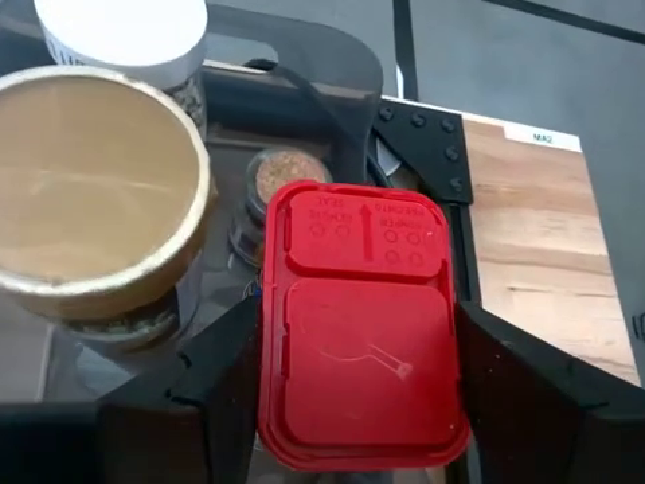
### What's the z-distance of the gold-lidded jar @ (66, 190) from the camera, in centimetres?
roughly 9.9 centimetres

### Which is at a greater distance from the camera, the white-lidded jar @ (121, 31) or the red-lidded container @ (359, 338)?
the white-lidded jar

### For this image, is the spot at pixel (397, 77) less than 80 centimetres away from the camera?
no

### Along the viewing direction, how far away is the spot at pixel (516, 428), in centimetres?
roughly 7.6 centimetres

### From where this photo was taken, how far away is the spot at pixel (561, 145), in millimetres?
roughly 328 millimetres

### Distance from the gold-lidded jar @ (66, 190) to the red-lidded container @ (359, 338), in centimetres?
roughly 7.4 centimetres

